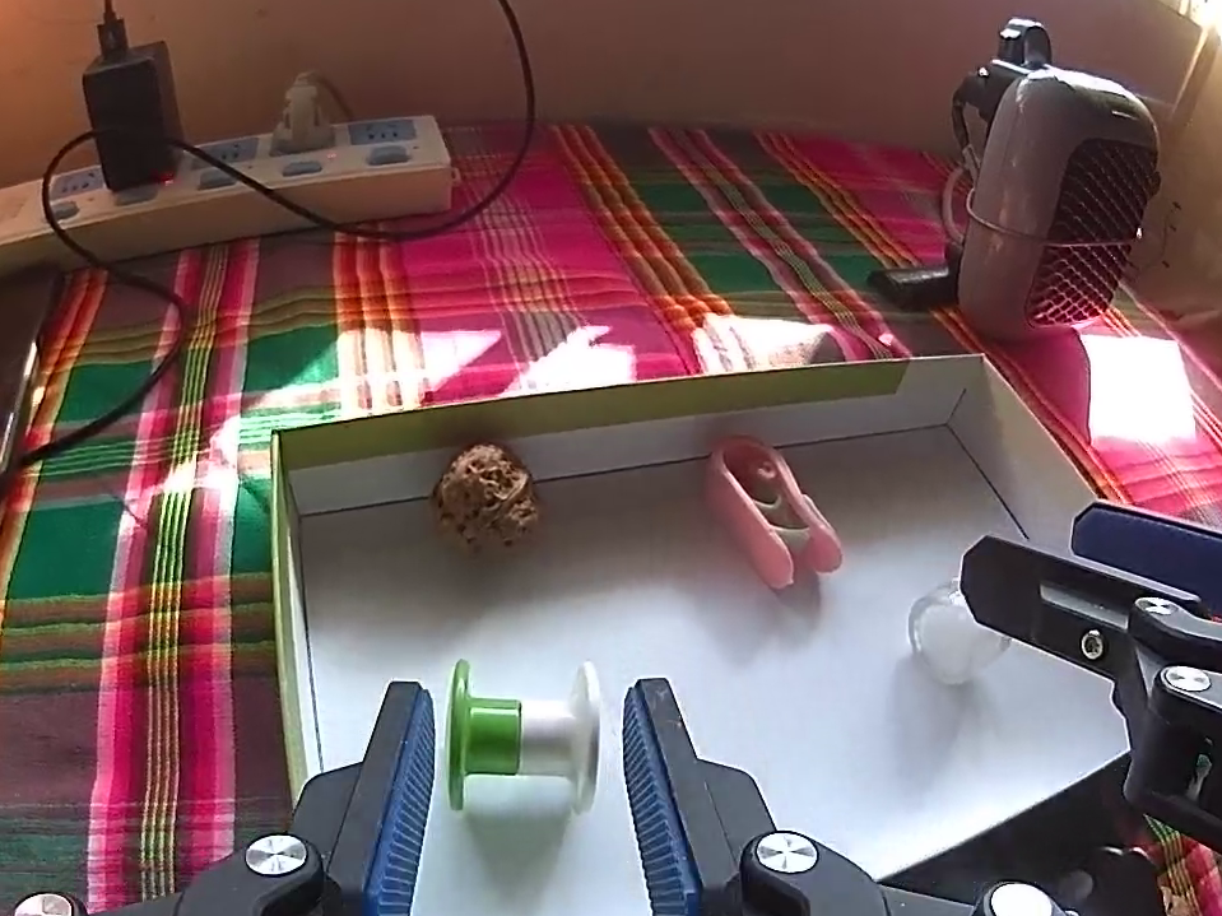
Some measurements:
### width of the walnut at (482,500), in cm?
2.8 cm wide.

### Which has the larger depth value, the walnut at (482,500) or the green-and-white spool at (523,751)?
It's the walnut.

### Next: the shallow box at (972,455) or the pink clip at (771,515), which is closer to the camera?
The pink clip.

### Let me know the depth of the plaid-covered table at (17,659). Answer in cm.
18.9 cm.

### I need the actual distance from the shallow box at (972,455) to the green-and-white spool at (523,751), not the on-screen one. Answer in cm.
The distance is about 20.7 cm.

